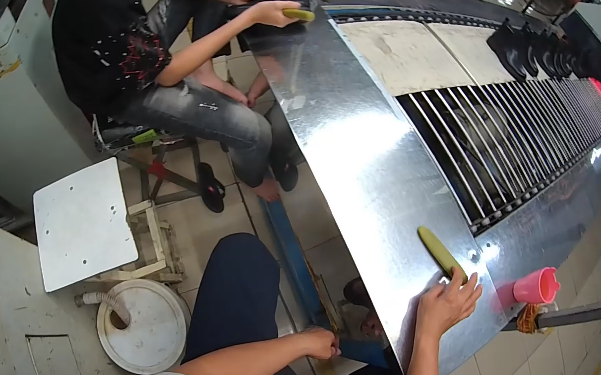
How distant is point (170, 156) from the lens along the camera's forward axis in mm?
1356

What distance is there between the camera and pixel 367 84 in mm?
743

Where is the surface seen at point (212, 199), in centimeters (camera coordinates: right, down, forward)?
(-38.6, 5.1, 129.3)

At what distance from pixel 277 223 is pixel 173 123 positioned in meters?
0.536

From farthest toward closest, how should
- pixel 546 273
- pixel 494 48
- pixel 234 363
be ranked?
pixel 494 48 > pixel 546 273 > pixel 234 363

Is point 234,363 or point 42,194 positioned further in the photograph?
point 42,194

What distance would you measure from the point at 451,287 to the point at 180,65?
72.4 cm

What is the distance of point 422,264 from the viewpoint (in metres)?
0.568

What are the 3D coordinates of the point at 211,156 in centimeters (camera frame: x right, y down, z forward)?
(-41.8, -14.9, 139.5)

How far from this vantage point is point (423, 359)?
42.9 centimetres

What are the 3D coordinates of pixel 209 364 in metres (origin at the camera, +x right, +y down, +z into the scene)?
(-0.136, 0.262, 0.382)

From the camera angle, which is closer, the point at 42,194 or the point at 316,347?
the point at 316,347

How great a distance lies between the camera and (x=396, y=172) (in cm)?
64.2

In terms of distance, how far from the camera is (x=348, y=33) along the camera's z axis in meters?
0.918

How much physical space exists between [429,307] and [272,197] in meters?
0.708

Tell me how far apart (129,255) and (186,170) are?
741mm

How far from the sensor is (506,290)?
57.1 cm

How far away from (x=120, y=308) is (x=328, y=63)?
0.917m

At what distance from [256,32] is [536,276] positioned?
920 millimetres

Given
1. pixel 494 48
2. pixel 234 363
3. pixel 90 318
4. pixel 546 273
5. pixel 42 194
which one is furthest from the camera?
pixel 494 48

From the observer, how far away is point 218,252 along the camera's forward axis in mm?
617

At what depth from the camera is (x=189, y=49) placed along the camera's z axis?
1.998ft

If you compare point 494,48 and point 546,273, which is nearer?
point 546,273
